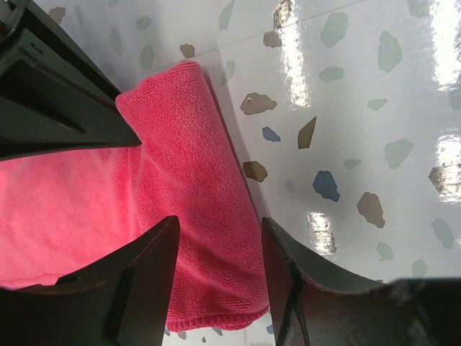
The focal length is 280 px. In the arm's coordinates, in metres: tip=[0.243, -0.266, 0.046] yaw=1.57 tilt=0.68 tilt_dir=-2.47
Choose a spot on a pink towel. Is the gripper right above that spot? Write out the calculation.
Pink towel: pixel (74, 205)
Spot straight below the gripper: (230, 212)
Offset right in the picture ≈ -0.153 m
Offset up in the picture ≈ -0.032 m (as if seen from straight overhead; perspective puts the point's pixel above the landing spot)
Picture right, in the arm's axes = (cos(yaw), sin(yaw)) = (cos(1.57), sin(1.57)) = (0.001, 1.000)
Picture up, in the arm's axes = (-sin(yaw), cos(yaw)) = (-1.000, 0.001)
Move = offset right * picture right + offset up * picture up = -0.153 * (0.001, 1.000) + (-0.032) * (-1.000, 0.001) = (0.032, -0.153) m
Goal = tip + move = (0.243, -0.266) + (0.032, -0.153) = (0.275, -0.419) m
Distance to move = sqrt(0.032^2 + (-0.153)^2) = 0.156 m
Lined up (within 0.02 m)? 0.156 >= 0.02, so no
